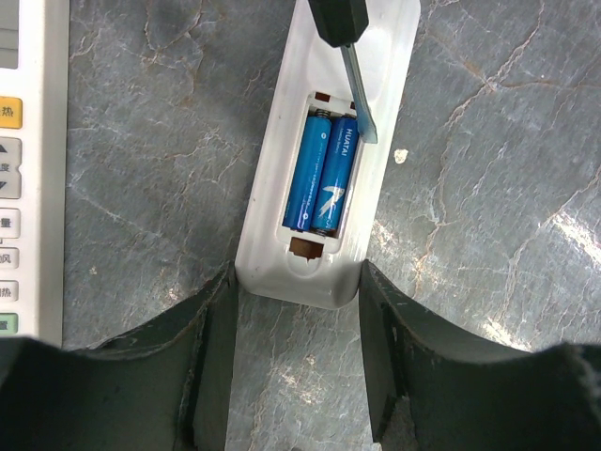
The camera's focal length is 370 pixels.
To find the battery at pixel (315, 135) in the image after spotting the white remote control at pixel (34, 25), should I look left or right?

right

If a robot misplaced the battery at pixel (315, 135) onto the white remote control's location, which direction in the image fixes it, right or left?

right

